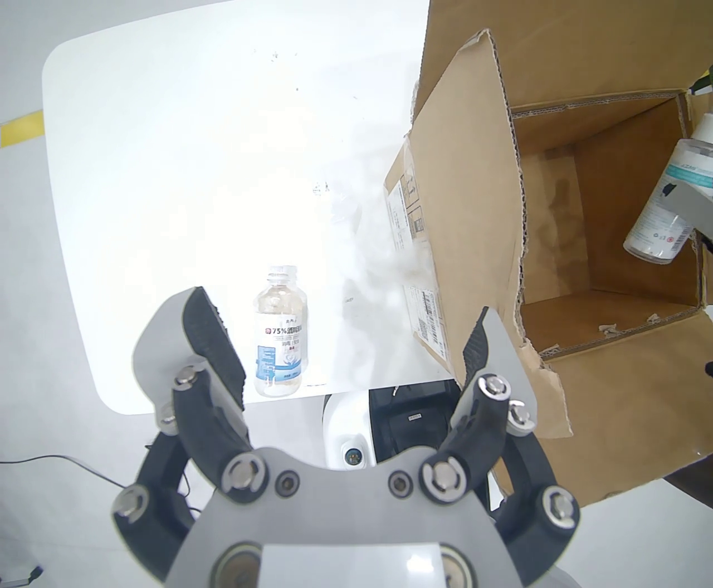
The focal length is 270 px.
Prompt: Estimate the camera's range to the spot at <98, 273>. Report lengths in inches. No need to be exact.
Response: 15 inches

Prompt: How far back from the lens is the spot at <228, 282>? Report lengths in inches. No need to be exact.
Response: 16 inches

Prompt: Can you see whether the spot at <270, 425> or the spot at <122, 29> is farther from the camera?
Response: the spot at <270, 425>

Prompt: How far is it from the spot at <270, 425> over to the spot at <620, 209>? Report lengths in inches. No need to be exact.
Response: 47 inches

